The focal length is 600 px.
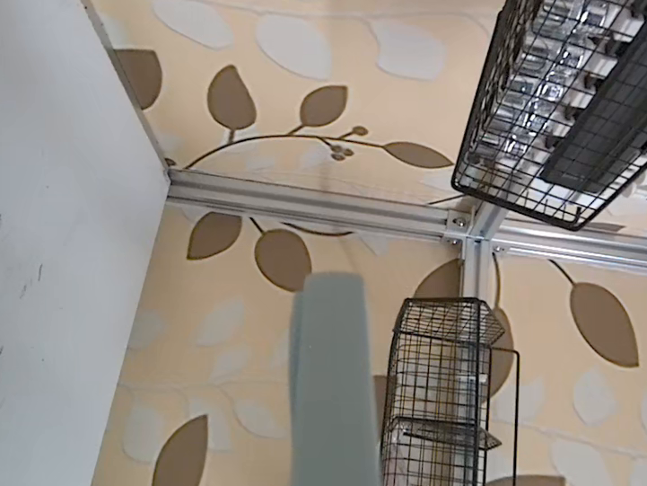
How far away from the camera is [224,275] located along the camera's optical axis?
0.799 m

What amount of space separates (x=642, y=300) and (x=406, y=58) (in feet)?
1.542

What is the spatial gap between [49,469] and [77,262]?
0.175 meters

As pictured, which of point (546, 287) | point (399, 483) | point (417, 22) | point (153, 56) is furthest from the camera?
point (546, 287)

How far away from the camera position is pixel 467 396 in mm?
702

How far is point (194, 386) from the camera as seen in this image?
74.5 centimetres

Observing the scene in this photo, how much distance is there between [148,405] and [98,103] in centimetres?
35.8

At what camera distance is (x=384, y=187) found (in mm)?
771

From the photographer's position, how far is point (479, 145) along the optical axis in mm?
357

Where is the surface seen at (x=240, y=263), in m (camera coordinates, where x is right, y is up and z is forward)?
(-0.110, -0.026, 0.806)

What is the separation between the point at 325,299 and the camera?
0.089 metres

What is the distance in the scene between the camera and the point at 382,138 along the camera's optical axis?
2.207 feet

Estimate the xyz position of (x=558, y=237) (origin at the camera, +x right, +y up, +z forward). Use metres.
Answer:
(0.309, 0.006, 0.782)

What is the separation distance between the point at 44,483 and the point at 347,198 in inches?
18.29

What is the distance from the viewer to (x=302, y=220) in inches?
32.50

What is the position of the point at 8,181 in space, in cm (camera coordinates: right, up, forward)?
(-22.2, 4.0, 42.8)

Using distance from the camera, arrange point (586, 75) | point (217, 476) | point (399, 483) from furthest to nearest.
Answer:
point (217, 476) → point (399, 483) → point (586, 75)

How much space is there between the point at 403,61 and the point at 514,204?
215 mm

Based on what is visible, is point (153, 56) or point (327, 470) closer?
point (327, 470)

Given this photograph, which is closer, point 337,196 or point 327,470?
point 327,470

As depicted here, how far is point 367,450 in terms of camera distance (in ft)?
0.234

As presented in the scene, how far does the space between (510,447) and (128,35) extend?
0.594 m
